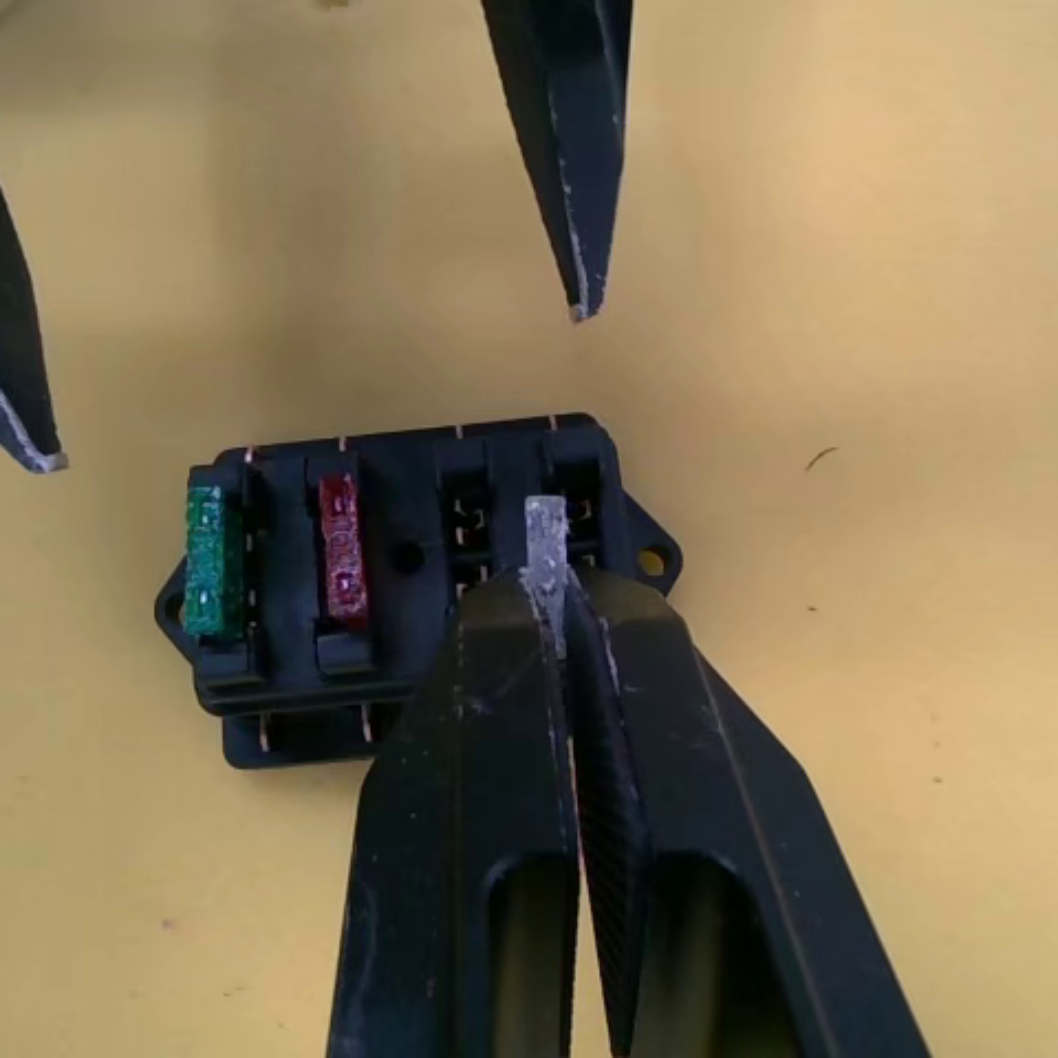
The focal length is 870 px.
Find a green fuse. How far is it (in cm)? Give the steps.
Position in the image: (214, 594)
Edges: (213, 635), (219, 488)
Apparent span = sqrt((219 - 213)^2 + (635 - 488)^2) = 147 px
Actual span: about 2.1 cm
Distance from the camera = focal length * actual span / apparent span = 870 * 2.1 / 147 = 12.4 cm
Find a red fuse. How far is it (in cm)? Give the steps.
Position in the image: (347, 585)
Edges: (338, 474), (348, 626)
Apparent span = sqrt((348 - 338)^2 + (626 - 474)^2) = 152 px
Actual span: about 2.2 cm
Distance from the camera = focal length * actual span / apparent span = 870 * 2.2 / 152 = 12.6 cm
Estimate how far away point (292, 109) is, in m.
0.165
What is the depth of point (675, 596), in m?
0.143
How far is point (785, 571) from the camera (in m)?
0.143
